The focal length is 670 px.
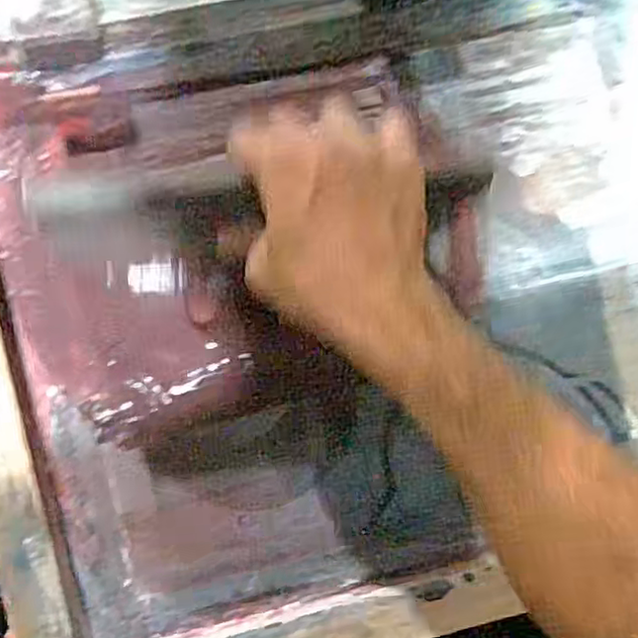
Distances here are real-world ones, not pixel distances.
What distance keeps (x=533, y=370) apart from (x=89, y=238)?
0.32 metres

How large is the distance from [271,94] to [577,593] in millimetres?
385

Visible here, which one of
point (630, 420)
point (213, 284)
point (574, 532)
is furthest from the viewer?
point (630, 420)

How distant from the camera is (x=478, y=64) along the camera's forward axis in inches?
21.53

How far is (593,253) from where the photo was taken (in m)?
0.53

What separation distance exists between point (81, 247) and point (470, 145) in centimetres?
28.5

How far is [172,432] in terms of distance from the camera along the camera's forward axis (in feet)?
1.46

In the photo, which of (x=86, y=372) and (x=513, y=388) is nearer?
(x=513, y=388)

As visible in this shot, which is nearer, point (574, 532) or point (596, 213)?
point (574, 532)

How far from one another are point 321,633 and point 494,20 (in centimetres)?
45.8

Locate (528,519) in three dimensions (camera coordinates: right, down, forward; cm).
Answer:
(9.4, 9.2, 29.9)

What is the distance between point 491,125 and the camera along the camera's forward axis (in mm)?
537

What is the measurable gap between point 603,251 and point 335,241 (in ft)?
0.93

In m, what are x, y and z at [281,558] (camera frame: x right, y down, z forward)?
(-0.026, 0.167, 0.439)

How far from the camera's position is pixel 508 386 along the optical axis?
12.19 inches

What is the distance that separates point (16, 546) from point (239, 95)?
34.4 cm

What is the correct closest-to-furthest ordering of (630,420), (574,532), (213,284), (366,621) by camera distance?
1. (574,532)
2. (366,621)
3. (213,284)
4. (630,420)

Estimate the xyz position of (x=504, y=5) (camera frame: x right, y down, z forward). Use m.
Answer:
(0.130, -0.216, 0.564)

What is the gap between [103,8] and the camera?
46.4cm

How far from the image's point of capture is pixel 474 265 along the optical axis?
20.12 inches

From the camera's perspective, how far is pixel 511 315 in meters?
0.51

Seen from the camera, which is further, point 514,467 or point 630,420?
point 630,420

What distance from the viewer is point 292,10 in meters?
0.53
